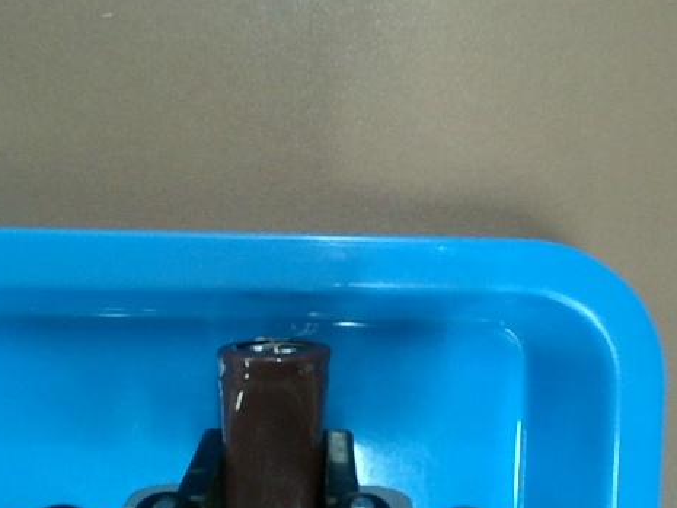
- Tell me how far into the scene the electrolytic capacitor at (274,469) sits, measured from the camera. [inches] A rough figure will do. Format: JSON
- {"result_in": 5}
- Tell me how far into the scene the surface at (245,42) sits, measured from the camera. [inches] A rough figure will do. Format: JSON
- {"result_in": 6}
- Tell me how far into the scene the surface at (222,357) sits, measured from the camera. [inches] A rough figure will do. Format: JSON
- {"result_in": 6}
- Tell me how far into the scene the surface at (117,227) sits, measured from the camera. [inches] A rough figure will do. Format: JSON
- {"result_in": 6}
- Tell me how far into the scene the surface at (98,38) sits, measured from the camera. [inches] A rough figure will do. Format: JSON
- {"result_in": 6}
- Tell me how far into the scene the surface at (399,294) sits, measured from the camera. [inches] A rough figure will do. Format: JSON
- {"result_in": 5}
